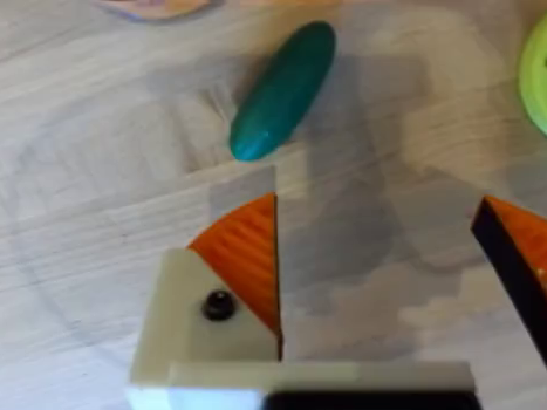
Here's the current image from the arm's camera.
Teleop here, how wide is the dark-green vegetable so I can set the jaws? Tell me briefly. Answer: The dark-green vegetable measures 3.6 centimeters across.
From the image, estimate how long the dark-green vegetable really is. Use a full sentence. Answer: A ruler laid along the dark-green vegetable would read about 9.6 centimeters.
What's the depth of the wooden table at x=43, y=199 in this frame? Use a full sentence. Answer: The distance from the camera to the wooden table is 27.1 centimeters.
